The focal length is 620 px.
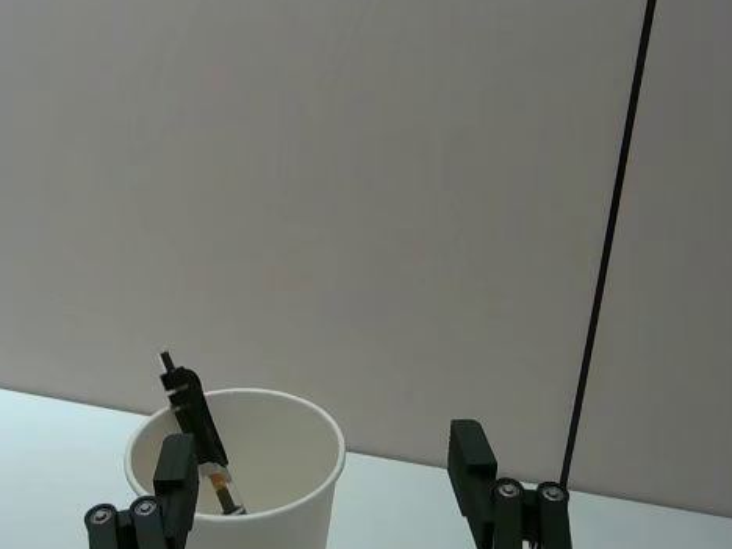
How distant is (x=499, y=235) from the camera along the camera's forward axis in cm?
35.0

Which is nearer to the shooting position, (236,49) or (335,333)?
(236,49)

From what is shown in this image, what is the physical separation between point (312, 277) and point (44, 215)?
0.632ft

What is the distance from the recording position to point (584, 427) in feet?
1.254

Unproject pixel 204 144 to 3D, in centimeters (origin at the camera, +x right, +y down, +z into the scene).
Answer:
(-9.8, -7.9, 36.4)

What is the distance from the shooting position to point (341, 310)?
15.22 inches

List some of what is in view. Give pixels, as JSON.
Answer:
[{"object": "cup", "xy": [236, 493]}]

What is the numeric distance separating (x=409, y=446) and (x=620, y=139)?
0.226 meters

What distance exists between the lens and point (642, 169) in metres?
0.324

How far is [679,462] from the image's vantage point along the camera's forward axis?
0.378 metres

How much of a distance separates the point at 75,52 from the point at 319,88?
0.156m

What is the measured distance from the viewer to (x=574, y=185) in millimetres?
333

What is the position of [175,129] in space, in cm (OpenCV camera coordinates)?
(-11.6, -8.8, 36.4)

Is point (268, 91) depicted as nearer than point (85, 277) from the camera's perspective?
Yes

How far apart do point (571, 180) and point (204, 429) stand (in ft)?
0.732

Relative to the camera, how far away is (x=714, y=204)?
323mm

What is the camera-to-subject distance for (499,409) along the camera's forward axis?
1.276 ft

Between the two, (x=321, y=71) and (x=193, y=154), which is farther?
(x=193, y=154)
